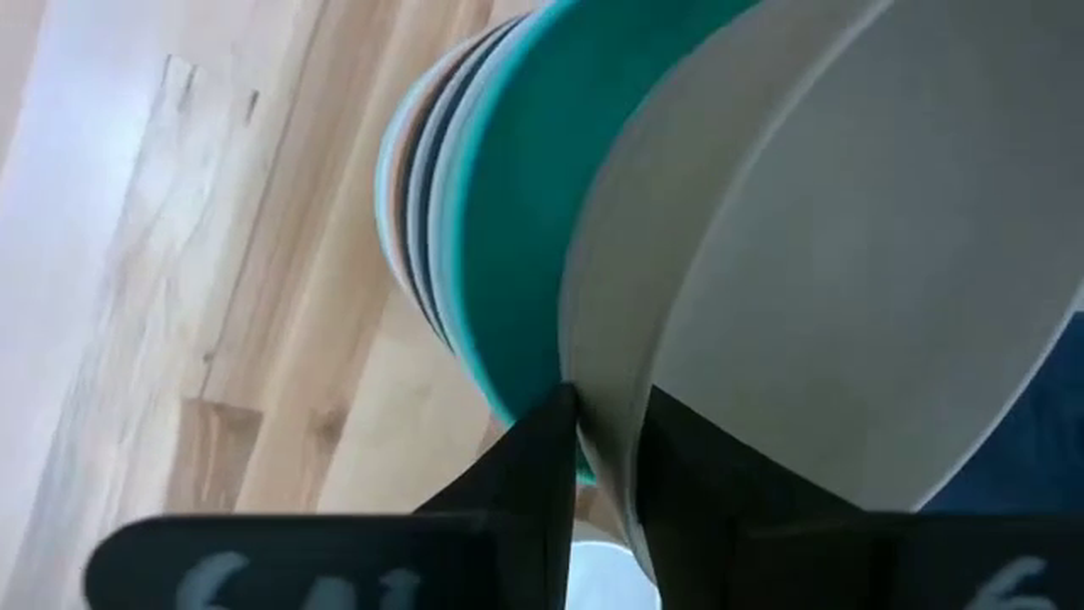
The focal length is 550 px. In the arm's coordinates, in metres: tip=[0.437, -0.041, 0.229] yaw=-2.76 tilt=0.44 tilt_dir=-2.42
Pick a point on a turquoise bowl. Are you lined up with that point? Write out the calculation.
Turquoise bowl: pixel (600, 49)
Where the gripper would land: (403, 268)
Error right in the image ≈ 0.018 m
Error up in the image ≈ 0.076 m
Image right, in the arm's axes = (cos(yaw), sin(yaw)) = (cos(-2.76), sin(-2.76)) = (-0.928, -0.372)
Image up, in the arm's axes = (-sin(yaw), cos(yaw)) = (0.372, -0.928)
Move = error right * image right + error up * image up = 0.018 * (-0.928, -0.372) + 0.076 * (0.372, -0.928) = (0.012, -0.077) m
Target = tip + move = (0.437, -0.041) + (0.012, -0.077) = (0.449, -0.118) m
Distance to move = sqrt(0.012^2 + (-0.077)^2) = 0.078 m
Lined up (within 0.02 m)? 0.078 >= 0.02, so no
